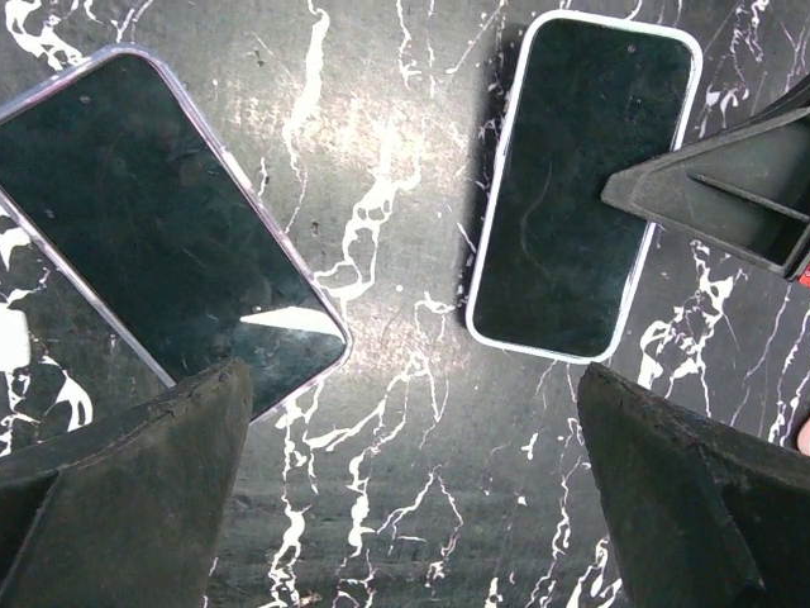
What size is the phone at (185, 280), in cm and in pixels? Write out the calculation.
True span ≈ 14.7 cm
Endpoints: (44, 82), (273, 404)
Span in the image = √((273 − 44)² + (404 − 82)²) = 395 px
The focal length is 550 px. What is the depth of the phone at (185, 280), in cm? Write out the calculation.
Distance = focal length × true span / span in the image = 550 × 14.7 / 395 = 20.5 cm
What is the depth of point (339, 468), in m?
0.273
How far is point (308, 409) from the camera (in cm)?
25.9
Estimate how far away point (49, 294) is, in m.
0.211
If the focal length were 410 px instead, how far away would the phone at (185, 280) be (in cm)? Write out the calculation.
Distance = focal length × true span / span in the image = 410 × 14.7 / 395 = 15.3 cm
